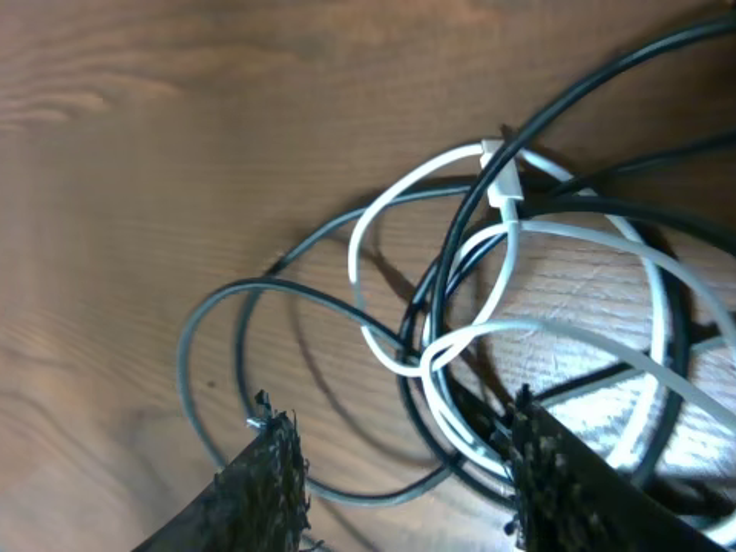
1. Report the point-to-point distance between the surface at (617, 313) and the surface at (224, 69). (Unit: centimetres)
The surface at (617, 313) and the surface at (224, 69) are 20.4 cm apart.
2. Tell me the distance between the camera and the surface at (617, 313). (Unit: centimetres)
Relative to the camera, the surface at (617, 313) sits at a depth of 14.5 cm.
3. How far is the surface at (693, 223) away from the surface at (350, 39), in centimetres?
The segment joining the surface at (693, 223) and the surface at (350, 39) has a length of 13.8 cm.
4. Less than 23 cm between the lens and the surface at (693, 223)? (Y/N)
Y
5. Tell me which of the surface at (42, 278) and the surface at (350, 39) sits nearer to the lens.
Of the surface at (42, 278) and the surface at (350, 39), nearest the camera position is the surface at (350, 39).
